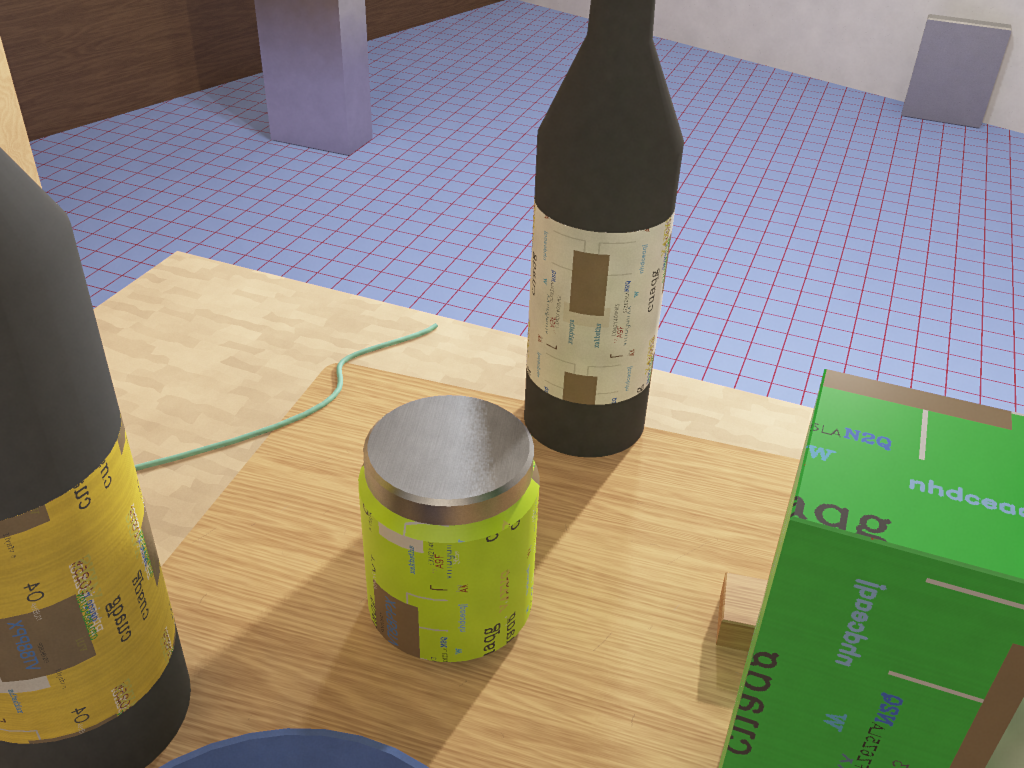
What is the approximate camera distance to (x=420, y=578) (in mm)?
427

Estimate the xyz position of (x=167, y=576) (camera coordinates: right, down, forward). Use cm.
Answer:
(-17.6, 9.9, 50.4)

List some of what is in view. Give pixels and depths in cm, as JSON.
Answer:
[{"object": "jar", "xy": [449, 526], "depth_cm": 41.3}]

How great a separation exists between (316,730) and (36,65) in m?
2.580

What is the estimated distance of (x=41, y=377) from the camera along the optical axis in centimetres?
30.4

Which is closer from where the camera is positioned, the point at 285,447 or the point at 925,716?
the point at 925,716

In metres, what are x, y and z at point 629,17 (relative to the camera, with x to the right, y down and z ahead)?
(0.055, -0.171, 0.459)

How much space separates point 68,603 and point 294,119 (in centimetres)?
236.7

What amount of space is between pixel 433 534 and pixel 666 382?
0.284 meters

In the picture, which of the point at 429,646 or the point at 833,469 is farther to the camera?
the point at 429,646

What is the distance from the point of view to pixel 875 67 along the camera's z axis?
9.877 ft

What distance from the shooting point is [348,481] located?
0.565 metres

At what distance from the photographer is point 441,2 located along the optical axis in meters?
3.513

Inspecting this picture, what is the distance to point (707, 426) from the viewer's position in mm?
617

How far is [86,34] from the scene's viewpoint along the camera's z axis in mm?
2568

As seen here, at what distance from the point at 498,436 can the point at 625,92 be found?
0.177 meters

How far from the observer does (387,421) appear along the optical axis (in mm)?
444

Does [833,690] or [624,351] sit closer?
[833,690]
